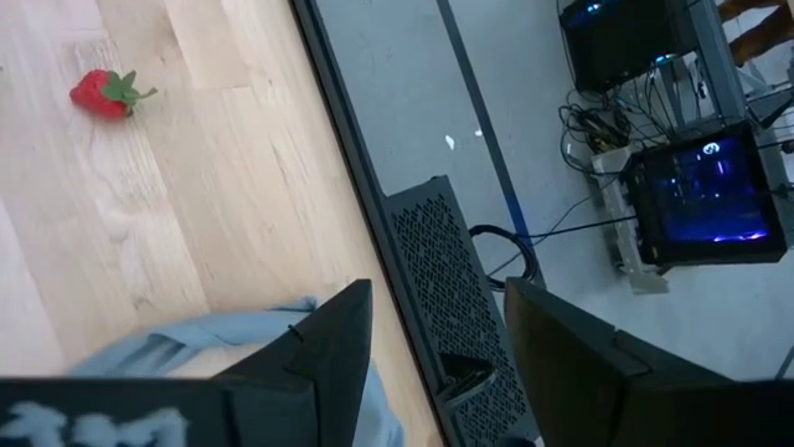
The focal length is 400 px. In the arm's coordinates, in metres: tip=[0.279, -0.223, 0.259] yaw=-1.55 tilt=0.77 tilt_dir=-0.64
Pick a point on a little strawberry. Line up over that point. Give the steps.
Little strawberry: pixel (106, 94)
Where the gripper would land: (249, 309)
Gap right in the picture: about -0.113 m
Gap up in the picture: about 0.147 m
Picture right, in the arm's axes = (cos(yaw), sin(yaw)) = (cos(-1.55), sin(-1.55)) = (0.021, -1.000)
Picture up, in the arm's axes = (-sin(yaw), cos(yaw)) = (1.000, 0.021)
Move = gap right * picture right + gap up * picture up = -0.113 * (0.021, -1.000) + 0.147 * (1.000, 0.021) = (0.145, 0.116) m
New position = tip + move = (0.279, -0.223) + (0.145, 0.116) = (0.424, -0.107) m
Distance to move = sqrt(0.145^2 + 0.116^2) = 0.186 m
Lined up already (within 0.02 m)? 0.186 >= 0.02, so no
